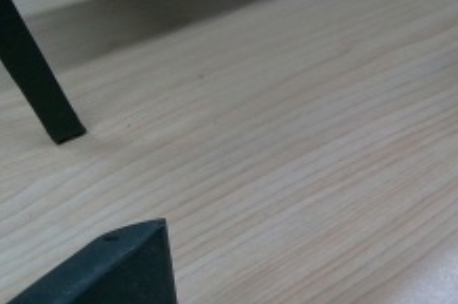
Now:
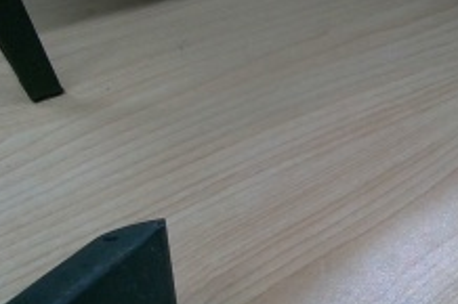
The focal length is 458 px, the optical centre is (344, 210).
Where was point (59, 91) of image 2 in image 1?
[82, 131]
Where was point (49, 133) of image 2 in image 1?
[70, 176]
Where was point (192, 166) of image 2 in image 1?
[211, 207]
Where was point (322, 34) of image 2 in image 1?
[346, 52]
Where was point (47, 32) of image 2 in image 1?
[71, 69]
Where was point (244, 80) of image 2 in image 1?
[265, 108]
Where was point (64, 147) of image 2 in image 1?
[84, 192]
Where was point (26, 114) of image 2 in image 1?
[49, 157]
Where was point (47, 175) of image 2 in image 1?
[67, 222]
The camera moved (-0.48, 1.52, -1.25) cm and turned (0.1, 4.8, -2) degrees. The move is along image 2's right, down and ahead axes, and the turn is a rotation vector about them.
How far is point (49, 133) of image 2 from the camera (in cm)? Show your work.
Match in image 1: (70, 176)
Lens distortion: small
Without the rotation = (70, 176) rotated by (-0.1, -4.8, 2) degrees = (17, 164)
Parallax in x = 17 - 49 = -32 px
Pixels from centre = 17 - 344 = -327 px
Depth = (focal length × move right - pixels from centre × move ahead) / parallax = (458 × (-0.48) - (-327) × (-1.25)) / (-32) = (-219.84 - 408.75) / (-32) = -628.59 / (-32) = 19.6 cm
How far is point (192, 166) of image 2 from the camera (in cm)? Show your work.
Match in image 1: (211, 207)
Lens distortion: small
Without the rotation = (211, 207) rotated by (-0.1, -4.8, 2) degrees = (168, 202)
Parallax in y = 202 - 166 = 36 px
Pixels from centre = 202 - 210 = -8 px
Depth = (focal length × move down - pixels from centre × move ahead) / parallax = (458 × 1.52 - (-8) × (-1.25)) / 36 = (696.16 - 10) / 36 = 686.16 / 36 = 19.1 cm
